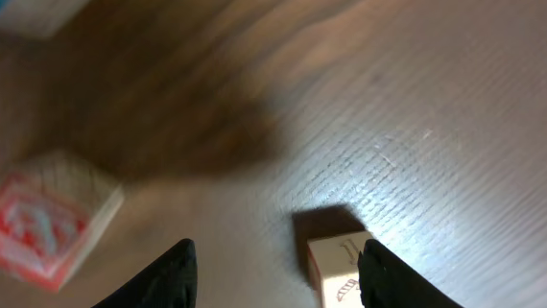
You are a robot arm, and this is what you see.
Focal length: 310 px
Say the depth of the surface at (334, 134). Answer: Roughly 13.7 cm.
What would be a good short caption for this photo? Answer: Gripper reaching for a small block
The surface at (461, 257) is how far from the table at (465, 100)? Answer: Roughly 8.0 cm.
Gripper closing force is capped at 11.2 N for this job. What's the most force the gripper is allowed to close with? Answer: 11.2 N
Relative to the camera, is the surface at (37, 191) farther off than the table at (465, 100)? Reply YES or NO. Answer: NO.
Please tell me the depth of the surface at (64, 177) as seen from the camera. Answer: Roughly 11.3 cm.
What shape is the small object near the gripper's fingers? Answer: It looks like a small block with flat sides and square corners.
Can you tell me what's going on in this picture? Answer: Two dark gripper fingertips hover around a small pale block on a brownish surface, with a blurry red-and-pale block off to the left.
